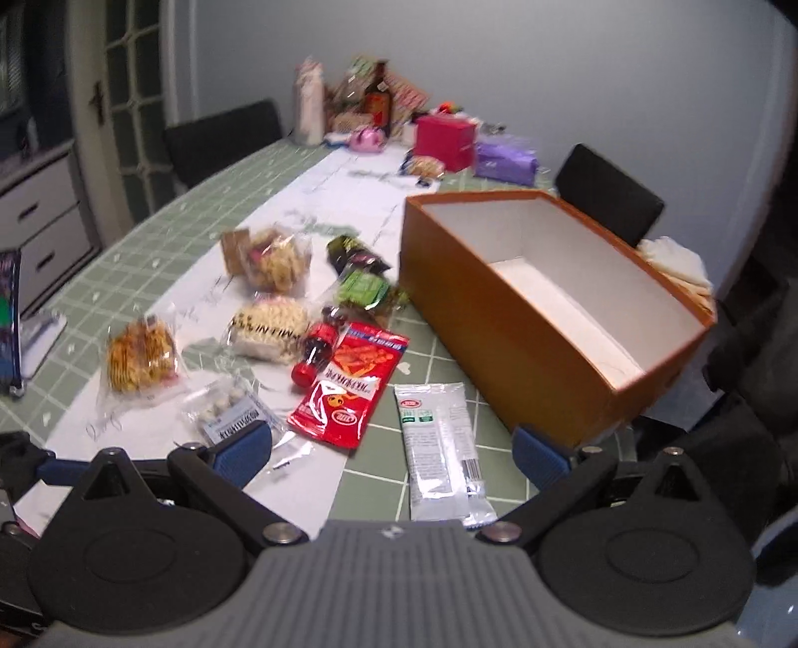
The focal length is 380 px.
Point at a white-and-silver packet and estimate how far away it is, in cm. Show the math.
Position in the image: (439, 449)
Edge pixels: (405, 460), (477, 450)
Size in the image = sqrt((477 - 405)**2 + (460 - 450)**2) = 73 px
Real size ~ 5.8 cm
Depth = focal length * real size / size in the image = 380 * 5.8 / 73 = 30.2 cm
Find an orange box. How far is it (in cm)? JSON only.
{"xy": [539, 319], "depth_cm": 25.1}
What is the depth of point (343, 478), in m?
0.272
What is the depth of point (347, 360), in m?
0.349
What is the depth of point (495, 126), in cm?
93.9
